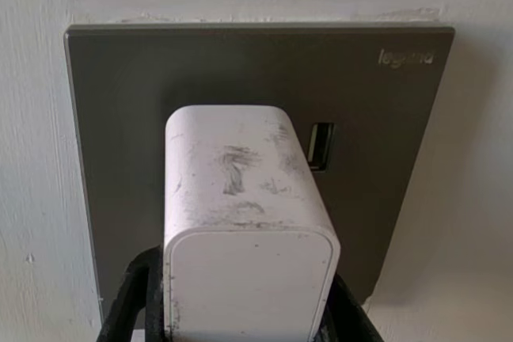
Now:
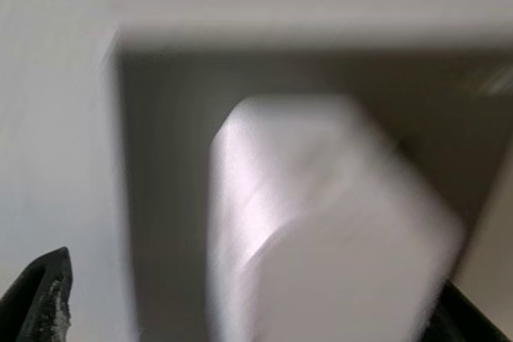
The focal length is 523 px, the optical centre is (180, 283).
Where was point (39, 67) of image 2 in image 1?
[7, 51]
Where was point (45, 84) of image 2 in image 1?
[12, 66]
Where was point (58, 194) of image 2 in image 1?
[28, 166]
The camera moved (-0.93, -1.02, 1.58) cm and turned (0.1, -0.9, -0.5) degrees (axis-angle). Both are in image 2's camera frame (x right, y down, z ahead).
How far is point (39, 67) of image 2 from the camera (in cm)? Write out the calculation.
Same point in image 1: (7, 51)
Lens distortion: small
Corrected for the turn = (7, 51) rotated by (-0.1, 0.9, 0.5) degrees = (18, 52)
Parallax in x = 18 − 39 = -21 px
Pixels from centre = 18 − 180 = -162 px
Depth = (focal length × move right − pixels from centre × move ahead) / parallax = (523 × (-0.93) − (-162) × 1.58) / (-21) = (-486.39 − (-255.96)) / (-21) = -230.43 / (-21) = 11.0 cm
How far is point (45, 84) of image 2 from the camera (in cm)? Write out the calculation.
Same point in image 1: (12, 66)
Lens distortion: small
Corrected for the turn = (12, 66) rotated by (-0.1, 0.9, 0.5) degrees = (23, 67)
Parallax in x = 23 − 45 = -22 px
Pixels from centre = 23 − 180 = -157 px
Depth = (focal length × move right − pixels from centre × move ahead) / parallax = (523 × (-0.93) − (-157) × 1.58) / (-22) = (-486.39 − (-248.06)) / (-22) = -238.33 / (-22) = 10.8 cm
